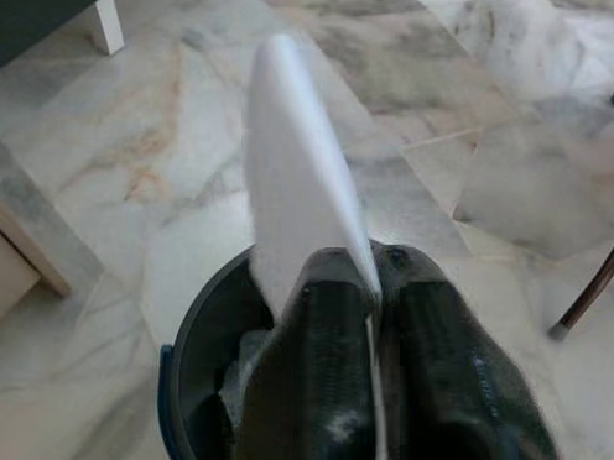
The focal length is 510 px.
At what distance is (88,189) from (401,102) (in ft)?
1.94

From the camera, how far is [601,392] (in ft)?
2.59

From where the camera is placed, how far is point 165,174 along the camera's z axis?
838mm

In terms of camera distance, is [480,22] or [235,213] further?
[480,22]

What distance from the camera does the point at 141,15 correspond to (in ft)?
3.18

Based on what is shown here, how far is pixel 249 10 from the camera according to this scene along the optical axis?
3.347 feet

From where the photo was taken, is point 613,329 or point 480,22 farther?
point 480,22

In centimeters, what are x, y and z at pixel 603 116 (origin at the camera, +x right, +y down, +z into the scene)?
(64.1, -24.5, 106.0)

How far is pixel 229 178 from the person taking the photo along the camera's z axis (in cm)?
85.3

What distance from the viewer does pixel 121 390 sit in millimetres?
690

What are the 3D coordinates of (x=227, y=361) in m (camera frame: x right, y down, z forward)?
(-0.099, 0.165, 0.631)

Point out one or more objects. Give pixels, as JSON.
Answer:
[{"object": "white sheet", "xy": [296, 166]}]

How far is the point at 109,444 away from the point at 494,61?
1020 millimetres

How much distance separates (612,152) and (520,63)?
0.27m

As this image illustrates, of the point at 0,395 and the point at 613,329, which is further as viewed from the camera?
the point at 613,329

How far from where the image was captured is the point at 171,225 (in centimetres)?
80.3

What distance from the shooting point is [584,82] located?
43.24 inches

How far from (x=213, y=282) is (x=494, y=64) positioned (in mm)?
873
